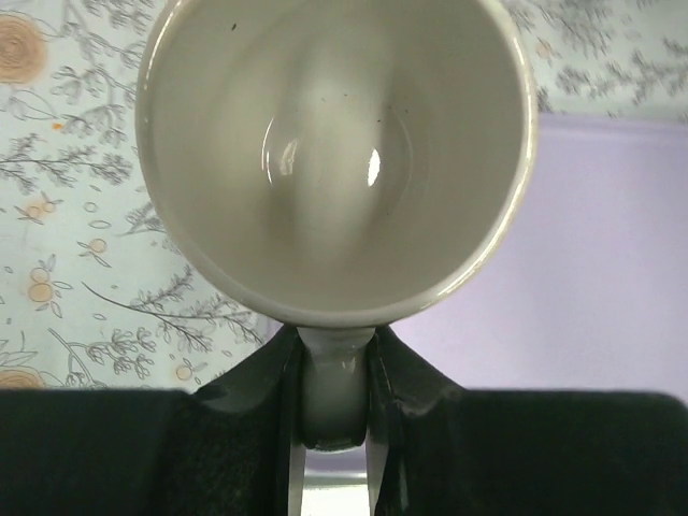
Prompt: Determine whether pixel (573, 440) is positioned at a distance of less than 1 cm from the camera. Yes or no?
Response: No

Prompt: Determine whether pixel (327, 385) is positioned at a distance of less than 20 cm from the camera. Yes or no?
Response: Yes

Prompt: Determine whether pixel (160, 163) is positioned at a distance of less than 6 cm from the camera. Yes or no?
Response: No

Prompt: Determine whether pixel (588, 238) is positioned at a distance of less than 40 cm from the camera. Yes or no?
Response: Yes

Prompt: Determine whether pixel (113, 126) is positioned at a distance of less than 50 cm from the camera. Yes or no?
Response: Yes

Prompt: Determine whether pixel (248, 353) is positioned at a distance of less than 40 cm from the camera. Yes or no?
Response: Yes

